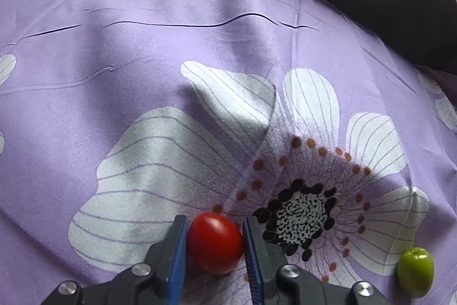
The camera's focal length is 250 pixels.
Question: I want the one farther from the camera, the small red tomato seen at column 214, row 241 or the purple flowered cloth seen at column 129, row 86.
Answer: the purple flowered cloth

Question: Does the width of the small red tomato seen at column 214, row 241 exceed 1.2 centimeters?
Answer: yep

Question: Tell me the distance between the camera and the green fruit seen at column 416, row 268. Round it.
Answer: approximately 13 centimeters

